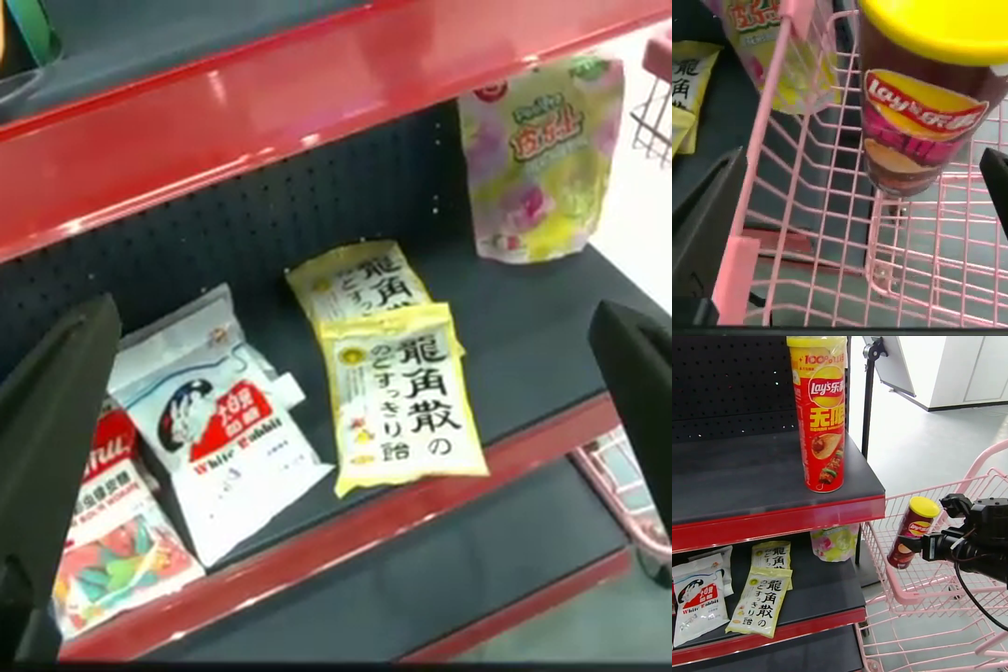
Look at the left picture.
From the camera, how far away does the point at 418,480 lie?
54.5 centimetres

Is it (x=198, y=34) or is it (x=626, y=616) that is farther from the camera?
(x=626, y=616)

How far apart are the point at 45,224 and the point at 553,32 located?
0.679 feet

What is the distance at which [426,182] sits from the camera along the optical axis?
69.9cm

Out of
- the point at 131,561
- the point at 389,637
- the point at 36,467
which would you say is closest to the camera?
the point at 36,467

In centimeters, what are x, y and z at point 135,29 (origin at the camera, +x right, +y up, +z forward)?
(-7.1, 10.8, 21.6)

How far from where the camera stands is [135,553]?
1.679 ft

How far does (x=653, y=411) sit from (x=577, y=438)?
535 mm

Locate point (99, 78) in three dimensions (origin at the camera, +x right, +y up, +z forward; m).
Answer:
(-0.080, 0.086, 0.207)

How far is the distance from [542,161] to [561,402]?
241 millimetres

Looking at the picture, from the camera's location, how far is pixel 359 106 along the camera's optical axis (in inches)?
9.20

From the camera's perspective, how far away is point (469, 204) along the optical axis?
0.689 meters

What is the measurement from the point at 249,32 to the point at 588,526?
86.5 cm

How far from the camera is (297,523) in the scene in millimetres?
530

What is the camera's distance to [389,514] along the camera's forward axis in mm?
552

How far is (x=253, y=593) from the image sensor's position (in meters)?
0.525

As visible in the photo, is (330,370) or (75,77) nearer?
(75,77)

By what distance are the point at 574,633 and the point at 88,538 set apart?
740 mm

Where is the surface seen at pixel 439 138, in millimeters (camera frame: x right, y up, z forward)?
(109, 208, 664)

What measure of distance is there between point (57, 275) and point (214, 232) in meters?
0.158

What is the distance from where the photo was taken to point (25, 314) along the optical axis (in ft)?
1.977

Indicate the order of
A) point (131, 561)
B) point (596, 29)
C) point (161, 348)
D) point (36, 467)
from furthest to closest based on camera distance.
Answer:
point (161, 348) → point (131, 561) → point (596, 29) → point (36, 467)

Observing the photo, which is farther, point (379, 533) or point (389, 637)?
point (389, 637)
